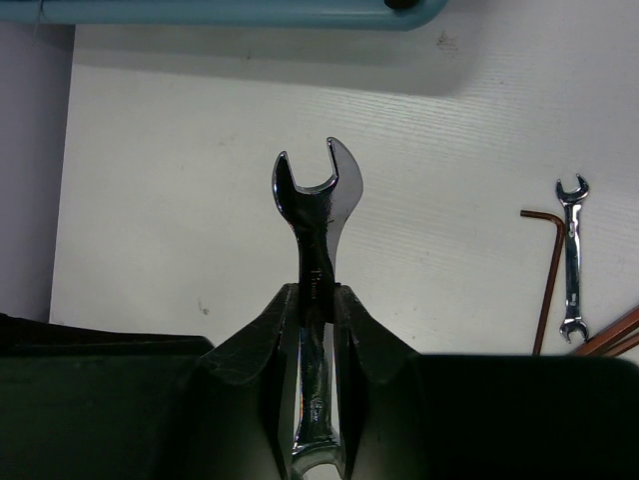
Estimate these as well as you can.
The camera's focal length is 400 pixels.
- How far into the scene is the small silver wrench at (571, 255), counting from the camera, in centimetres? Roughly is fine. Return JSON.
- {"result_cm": 28}
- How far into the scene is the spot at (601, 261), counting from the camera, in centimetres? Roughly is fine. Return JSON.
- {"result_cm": 28}
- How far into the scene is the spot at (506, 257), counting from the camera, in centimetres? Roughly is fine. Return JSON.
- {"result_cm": 30}
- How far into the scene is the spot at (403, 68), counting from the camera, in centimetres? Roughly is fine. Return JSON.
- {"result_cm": 33}
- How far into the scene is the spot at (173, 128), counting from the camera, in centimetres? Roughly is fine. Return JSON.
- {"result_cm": 45}
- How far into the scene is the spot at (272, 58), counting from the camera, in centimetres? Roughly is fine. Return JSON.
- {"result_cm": 38}
